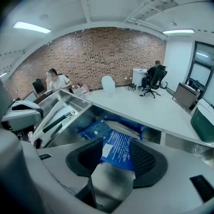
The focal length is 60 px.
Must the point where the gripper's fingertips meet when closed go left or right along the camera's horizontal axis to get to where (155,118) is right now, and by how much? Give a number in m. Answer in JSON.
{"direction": "right", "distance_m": 1.444}

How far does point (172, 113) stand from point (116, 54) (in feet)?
10.732

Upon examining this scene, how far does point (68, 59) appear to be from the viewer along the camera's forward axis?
225.2cm

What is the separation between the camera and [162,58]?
2291mm

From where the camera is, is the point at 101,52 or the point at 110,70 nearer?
the point at 101,52

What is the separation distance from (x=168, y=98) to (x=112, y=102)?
8.422 ft

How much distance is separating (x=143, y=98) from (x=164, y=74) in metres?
1.198

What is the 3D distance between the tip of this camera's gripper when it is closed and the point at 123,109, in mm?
2000

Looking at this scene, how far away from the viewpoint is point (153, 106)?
6.315 ft

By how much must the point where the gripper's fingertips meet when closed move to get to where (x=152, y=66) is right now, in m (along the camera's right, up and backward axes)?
(1.509, 1.442, -1.513)

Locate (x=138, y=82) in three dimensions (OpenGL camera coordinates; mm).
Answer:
(1484, 1188, -2692)

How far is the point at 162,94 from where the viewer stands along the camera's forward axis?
2384mm

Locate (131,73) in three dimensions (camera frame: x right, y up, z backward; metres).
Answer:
(1.209, 1.742, -2.921)

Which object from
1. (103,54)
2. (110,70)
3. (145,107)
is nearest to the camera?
(145,107)

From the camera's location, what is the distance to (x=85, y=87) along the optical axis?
2721mm

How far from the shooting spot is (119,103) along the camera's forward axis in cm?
227.2

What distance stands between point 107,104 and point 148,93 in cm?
198.4

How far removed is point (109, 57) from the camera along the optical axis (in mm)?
2411

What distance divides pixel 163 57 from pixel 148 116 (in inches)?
147.45

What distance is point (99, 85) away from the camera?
319.9 cm

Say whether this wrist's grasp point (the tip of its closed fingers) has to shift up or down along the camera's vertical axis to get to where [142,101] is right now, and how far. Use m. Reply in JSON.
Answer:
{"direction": "up", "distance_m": 0.294}

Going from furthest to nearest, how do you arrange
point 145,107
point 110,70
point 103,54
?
point 110,70, point 103,54, point 145,107

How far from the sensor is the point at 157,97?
223.8 centimetres

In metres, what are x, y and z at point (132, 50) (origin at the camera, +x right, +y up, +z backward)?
(1.099, 2.617, -2.209)

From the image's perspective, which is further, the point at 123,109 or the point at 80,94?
the point at 80,94

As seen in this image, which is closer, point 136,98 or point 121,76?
point 136,98

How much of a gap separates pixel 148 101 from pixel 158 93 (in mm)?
1117
